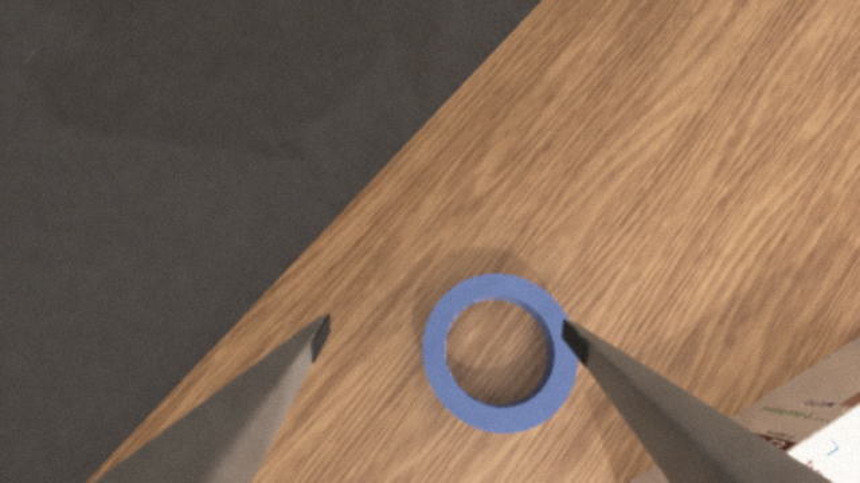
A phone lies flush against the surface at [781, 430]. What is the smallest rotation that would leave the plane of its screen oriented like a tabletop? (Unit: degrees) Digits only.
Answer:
90
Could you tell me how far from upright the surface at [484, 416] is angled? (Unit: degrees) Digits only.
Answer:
90
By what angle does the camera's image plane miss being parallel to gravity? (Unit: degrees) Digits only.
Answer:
72
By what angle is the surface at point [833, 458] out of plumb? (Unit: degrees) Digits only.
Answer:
90
